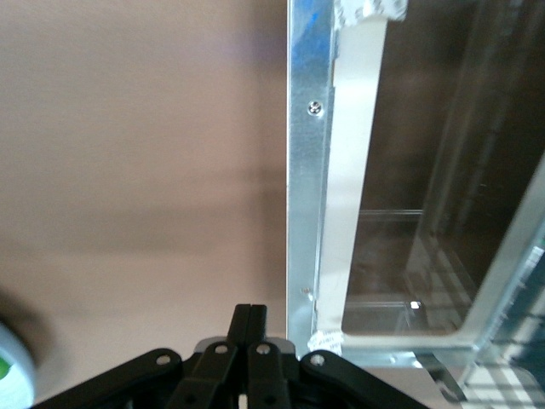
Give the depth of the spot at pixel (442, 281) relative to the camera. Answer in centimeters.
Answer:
roughly 25.9 cm
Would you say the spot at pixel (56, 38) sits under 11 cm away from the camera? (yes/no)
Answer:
no
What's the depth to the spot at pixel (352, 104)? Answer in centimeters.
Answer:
roughly 14.6 cm
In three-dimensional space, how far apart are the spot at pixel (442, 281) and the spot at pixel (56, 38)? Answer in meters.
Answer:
roughly 0.297 m
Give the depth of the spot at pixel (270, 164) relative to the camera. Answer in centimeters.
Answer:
roughly 20.3 cm
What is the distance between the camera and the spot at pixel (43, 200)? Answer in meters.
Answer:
roughly 0.213 m
